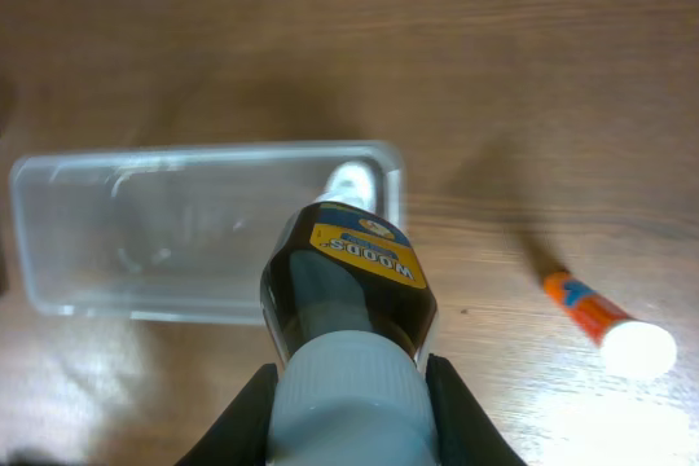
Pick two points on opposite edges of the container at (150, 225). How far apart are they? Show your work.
Actual size ≈ 18.1 cm
Edge pixels: (205, 146), (212, 321)
Apparent size = √((212 - 205)² + (321 - 146)²) = 175 px
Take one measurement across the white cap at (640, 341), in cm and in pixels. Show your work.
Actual size ≈ 3.2 cm
Edge pixels: (633, 377), (644, 322)
Apparent size = √((644 - 633)² + (377 - 322)²) = 56 px
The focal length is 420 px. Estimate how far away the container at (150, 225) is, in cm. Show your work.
Depth = focal length · actual size / apparent size = 420 · 18.1 / 175 = 43.4 cm
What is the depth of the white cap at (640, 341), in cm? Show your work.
Depth = focal length · actual size / apparent size = 420 · 3.2 / 56 = 24.0 cm
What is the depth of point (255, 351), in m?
0.44
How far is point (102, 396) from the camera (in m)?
0.49
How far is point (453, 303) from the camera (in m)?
0.39
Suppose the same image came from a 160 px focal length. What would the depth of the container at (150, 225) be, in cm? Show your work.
Depth = focal length · actual size / apparent size = 160 · 18.1 / 175 = 16.5 cm
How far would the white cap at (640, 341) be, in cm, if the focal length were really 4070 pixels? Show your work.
Depth = focal length · actual size / apparent size = 4070 · 3.2 / 56 = 232.6 cm
